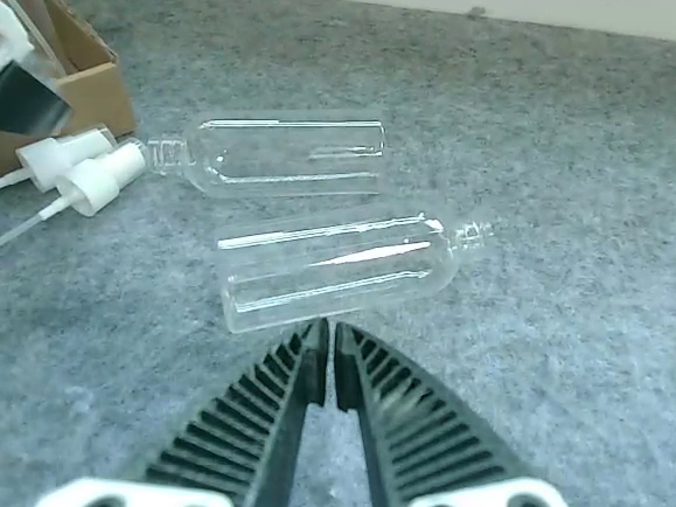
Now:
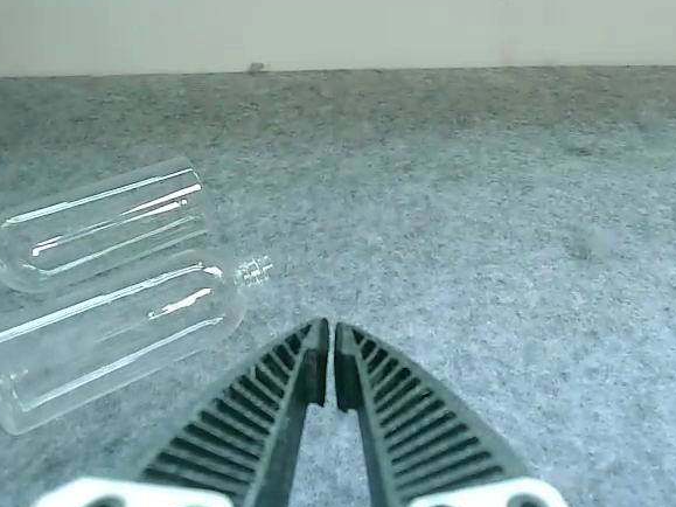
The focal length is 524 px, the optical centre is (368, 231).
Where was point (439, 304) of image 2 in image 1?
[659, 306]
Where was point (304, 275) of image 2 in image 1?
[512, 239]
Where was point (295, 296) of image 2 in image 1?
[502, 259]
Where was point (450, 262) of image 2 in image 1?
[675, 263]
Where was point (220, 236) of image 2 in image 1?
[429, 181]
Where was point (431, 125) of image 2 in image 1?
[666, 105]
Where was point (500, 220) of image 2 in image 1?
out of view
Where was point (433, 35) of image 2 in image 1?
out of view
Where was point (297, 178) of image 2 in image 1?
[510, 136]
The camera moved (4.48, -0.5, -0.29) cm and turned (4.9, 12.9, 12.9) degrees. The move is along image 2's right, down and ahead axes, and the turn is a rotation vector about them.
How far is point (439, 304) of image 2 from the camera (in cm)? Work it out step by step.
Same point in image 1: (659, 306)
Lens distortion: small
Corrected for the turn = (659, 306) rotated by (-4.9, -12.9, -12.9) degrees = (536, 294)
Shift in x = 536 - 439 = 97 px
Pixels from centre = 536 - 368 = 168 px
Depth = (focal length * move right - pixels from centre * move ahead) / shift = (524 * 4.48 - 168 * (-0.29)) / 97 = (2347.52 - (-48.72)) / 97 = 2396.24 / 97 = 24.7 cm
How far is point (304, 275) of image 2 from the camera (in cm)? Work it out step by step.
Same point in image 1: (512, 239)
Lens distortion: small
Corrected for the turn = (512, 239) rotated by (-4.9, -12.9, -12.9) degrees = (395, 264)
Shift in x = 395 - 304 = 91 px
Pixels from centre = 395 - 368 = 27 px
Depth = (focal length * move right - pixels from centre * move ahead) / shift = (524 * 4.48 - 27 * (-0.29)) / 91 = (2347.52 - (-7.83)) / 91 = 2355.35 / 91 = 25.9 cm
